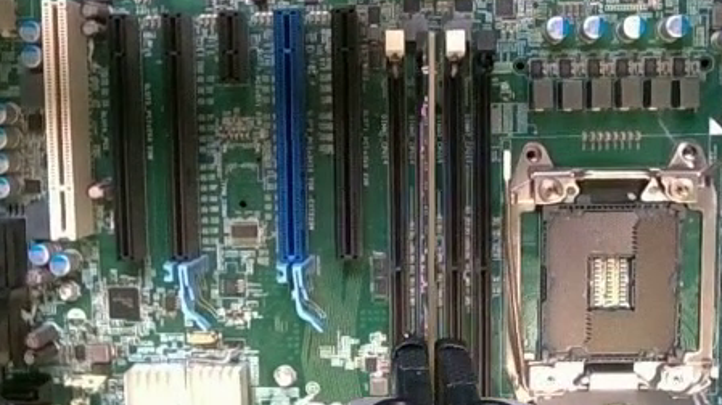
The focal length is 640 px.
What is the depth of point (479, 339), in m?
0.234
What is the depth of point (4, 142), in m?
0.230
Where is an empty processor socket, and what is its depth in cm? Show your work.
Location: (610, 264)
Edges: (611, 208), (611, 362)
Apparent size = 362 - 208 = 154 px
True size ≈ 5.7 cm
Distance = focal length × true size / apparent size = 640 × 5.7 / 154 = 23.7 cm
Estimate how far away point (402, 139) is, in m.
0.230
